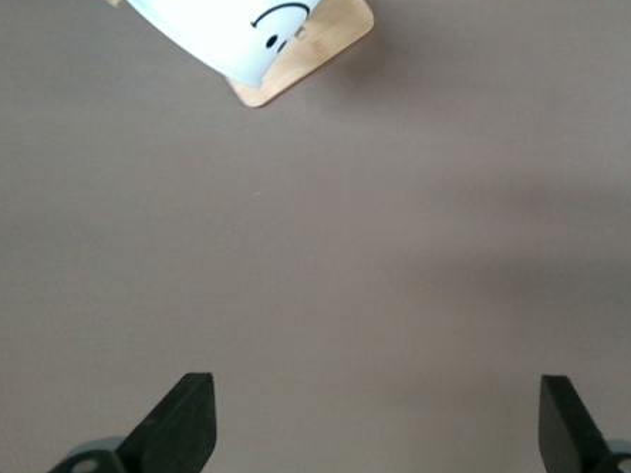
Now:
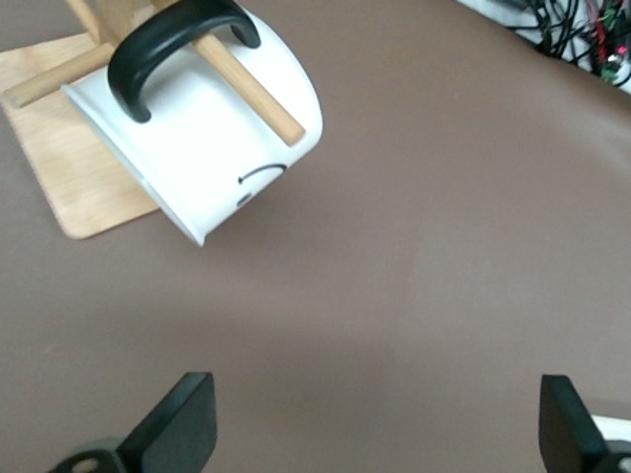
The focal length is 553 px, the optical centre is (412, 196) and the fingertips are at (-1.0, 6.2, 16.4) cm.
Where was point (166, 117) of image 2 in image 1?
out of view
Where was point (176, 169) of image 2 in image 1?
[195, 26]
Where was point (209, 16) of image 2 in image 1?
out of view
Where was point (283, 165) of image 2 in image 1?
[297, 3]
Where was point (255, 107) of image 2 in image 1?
out of view
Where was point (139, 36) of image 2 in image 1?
out of view
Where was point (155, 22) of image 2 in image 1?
out of view
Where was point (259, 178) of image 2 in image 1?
[278, 20]
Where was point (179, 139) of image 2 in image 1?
[190, 0]
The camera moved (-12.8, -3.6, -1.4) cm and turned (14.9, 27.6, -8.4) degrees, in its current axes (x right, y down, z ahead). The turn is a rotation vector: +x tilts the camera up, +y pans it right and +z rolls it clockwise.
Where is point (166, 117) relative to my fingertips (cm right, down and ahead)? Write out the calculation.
Same point in image 1: out of view, so can't triangulate
Depth ≈ 23.2 cm
Right of the camera = (x - centre x) · depth / focal length = (166 - 412) · 23.2 / 553 = -10.3 cm
Down from the camera = (y - centre y) · depth / focal length = (117 - 196) · 23.2 / 553 = -3.3 cm
From the fingertips = (right, down, depth) - fingertips = (-10.3, -3.3, 23.2) - (-1.0, 6.2, 16.4) = (-9.3, -9.5, 6.8) cm
Between the fingers? no
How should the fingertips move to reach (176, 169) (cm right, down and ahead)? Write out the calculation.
Same point in image 1: (195, 26)
Lens distortion: small
With the camera's turn undone = (195, 26) rotated by (-14.9, -27.6, 8.4) degrees = (-160, 81)
Disparity in x = -160 - 176 = -336 px
Pixels from centre = -160 - 412 = -572 px
Depth = (focal length · move right - pixels from centre · move ahead) / disparity = (553 · (-12.8) - (-572) · (-1.4)) / (-336) = (-7078.4 - 800.8) / (-336) = -7879.2 / (-336) = 23.4 cm
Right of the camera = (x - centre x) · depth / focal length = (176 - 412) · 23.4 / 553 = -10.0 cm
Down from the camera = (y - centre y) · depth / focal length = (169 - 196) · 23.4 / 553 = -1.1 cm
From the fingertips = (right, down, depth) - fingertips = (-10.0, -1.1, 23.4) - (-1.0, 6.2, 16.4) = (-9.0, -7.3, 7.0) cm
Between the fingers? no
